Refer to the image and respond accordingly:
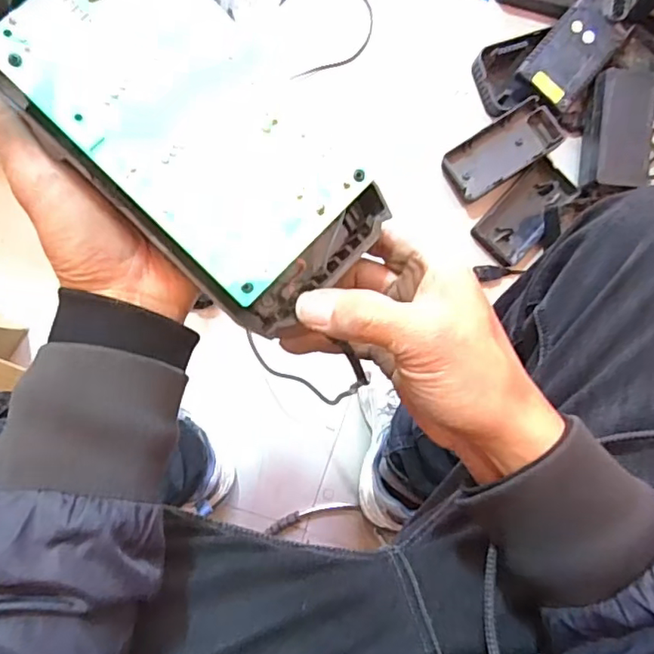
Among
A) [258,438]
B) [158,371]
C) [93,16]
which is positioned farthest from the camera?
[258,438]

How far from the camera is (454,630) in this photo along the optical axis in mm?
333

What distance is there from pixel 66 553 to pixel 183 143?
190 mm

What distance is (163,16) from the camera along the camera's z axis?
0.250 meters

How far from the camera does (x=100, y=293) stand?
28.4cm

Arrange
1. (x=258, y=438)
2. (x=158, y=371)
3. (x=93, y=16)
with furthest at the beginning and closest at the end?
(x=258, y=438), (x=158, y=371), (x=93, y=16)

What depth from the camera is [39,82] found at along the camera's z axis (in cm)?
24.1

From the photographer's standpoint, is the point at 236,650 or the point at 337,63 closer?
the point at 236,650

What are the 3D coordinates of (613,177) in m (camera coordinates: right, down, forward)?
(0.412, -0.215, 0.803)

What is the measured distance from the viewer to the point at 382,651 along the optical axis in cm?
33.4

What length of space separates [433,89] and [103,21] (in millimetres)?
687

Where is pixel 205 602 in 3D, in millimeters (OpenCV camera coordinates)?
(-72, 163, 330)

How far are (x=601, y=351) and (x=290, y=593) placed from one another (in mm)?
259

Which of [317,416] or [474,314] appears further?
[317,416]

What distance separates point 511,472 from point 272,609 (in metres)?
0.167

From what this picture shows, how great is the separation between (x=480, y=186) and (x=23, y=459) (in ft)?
2.365

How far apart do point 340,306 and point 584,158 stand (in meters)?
0.729

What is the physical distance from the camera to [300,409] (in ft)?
2.599

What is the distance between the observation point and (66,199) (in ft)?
0.885

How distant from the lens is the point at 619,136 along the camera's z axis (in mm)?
790

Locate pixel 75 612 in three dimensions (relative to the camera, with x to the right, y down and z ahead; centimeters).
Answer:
(-11.1, 12.6, 24.7)

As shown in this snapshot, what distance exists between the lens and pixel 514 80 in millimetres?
813

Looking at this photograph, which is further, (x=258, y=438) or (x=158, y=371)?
(x=258, y=438)
